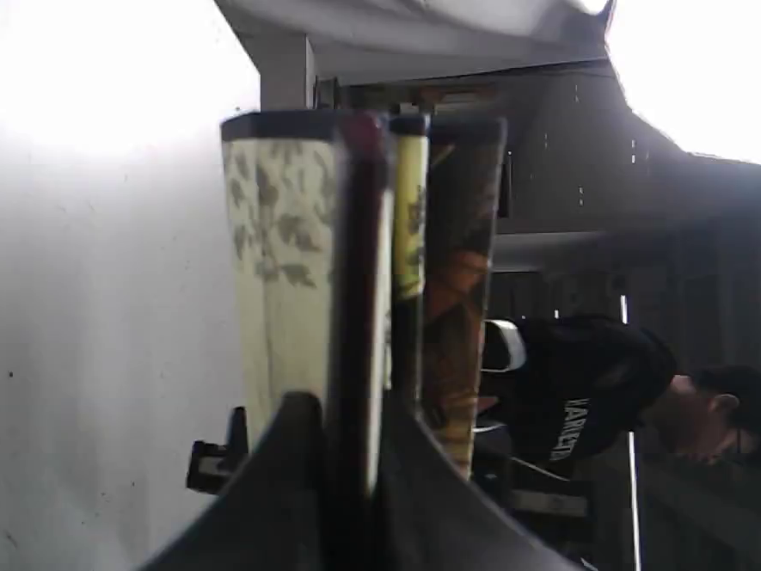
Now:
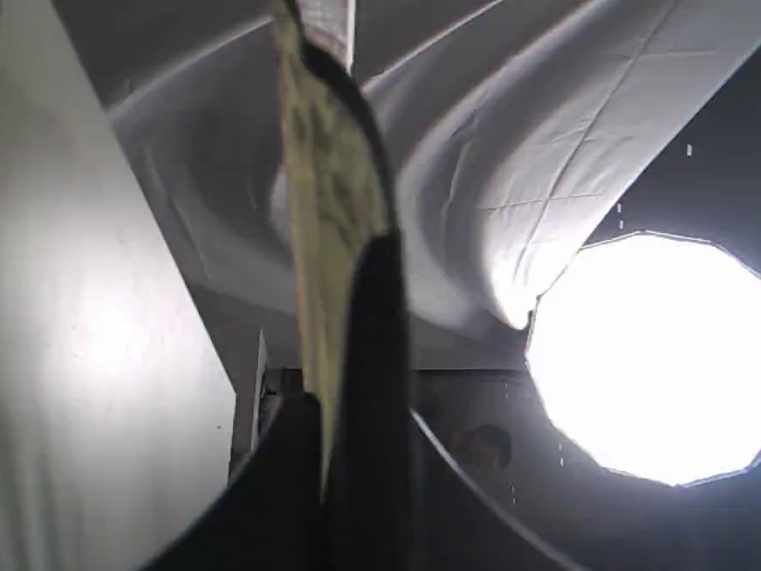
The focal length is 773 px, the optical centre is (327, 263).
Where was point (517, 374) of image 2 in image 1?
[594, 64]
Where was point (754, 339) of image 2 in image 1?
out of view
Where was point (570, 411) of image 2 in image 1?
[652, 95]
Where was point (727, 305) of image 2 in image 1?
out of view
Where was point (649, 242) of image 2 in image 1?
out of view
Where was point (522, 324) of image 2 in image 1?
[600, 8]
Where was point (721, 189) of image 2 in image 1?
out of view
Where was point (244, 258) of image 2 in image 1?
out of view
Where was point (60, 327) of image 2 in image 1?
out of view
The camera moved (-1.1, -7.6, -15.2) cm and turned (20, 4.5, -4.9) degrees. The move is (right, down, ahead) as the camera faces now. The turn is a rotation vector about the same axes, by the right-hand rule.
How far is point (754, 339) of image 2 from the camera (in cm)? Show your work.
Match in image 1: out of view, so can't triangulate
Estimated depth ≈ 266.6 cm
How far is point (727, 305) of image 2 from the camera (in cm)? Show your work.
Match in image 1: out of view, so can't triangulate
Estimated depth ≈ 270.7 cm
